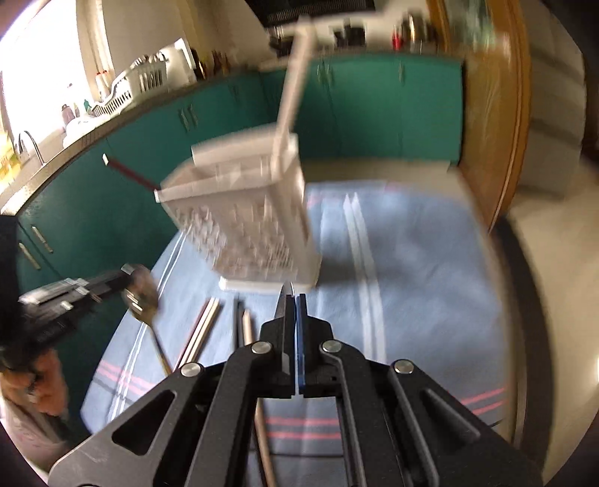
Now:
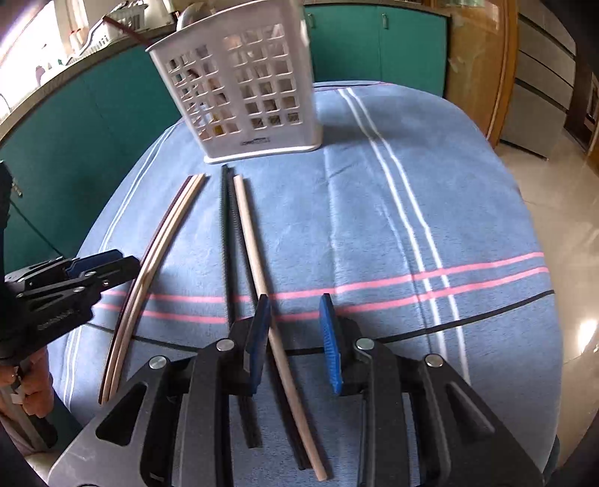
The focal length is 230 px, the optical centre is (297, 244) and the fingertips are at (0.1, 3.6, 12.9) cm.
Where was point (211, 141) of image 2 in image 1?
[221, 273]
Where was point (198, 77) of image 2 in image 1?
[204, 227]
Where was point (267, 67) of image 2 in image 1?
[260, 229]
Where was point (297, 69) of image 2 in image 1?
[287, 232]
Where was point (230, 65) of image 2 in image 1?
[229, 224]
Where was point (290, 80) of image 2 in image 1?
[281, 240]
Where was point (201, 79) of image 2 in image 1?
[206, 231]
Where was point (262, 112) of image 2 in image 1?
[260, 261]
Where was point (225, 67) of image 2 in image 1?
[226, 226]
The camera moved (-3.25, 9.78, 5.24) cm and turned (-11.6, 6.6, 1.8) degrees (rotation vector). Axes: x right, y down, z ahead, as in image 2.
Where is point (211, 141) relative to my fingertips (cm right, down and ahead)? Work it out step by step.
Match in image 1: (221, 273)
Lens distortion: too large to triangulate
Depth by eye ≈ 22.1 cm
Right of the camera ≈ -9.4 cm
Down from the camera ≈ -11.3 cm
Offset = (right, down, depth) - fingertips = (-9.4, -11.3, 22.1) - (0.1, 3.6, 12.9) = (-9.5, -14.9, 9.2) cm
Between the fingers? no
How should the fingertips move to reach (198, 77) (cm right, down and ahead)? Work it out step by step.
Match in image 1: (204, 227)
Lens distortion: too large to triangulate
Depth by eye ≈ 15.7 cm
Right of the camera ≈ -9.2 cm
Down from the camera ≈ -15.5 cm
Offset = (right, down, depth) - fingertips = (-9.2, -15.5, 15.7) - (0.1, 3.6, 12.9) = (-9.3, -19.1, 2.8) cm
Between the fingers? no
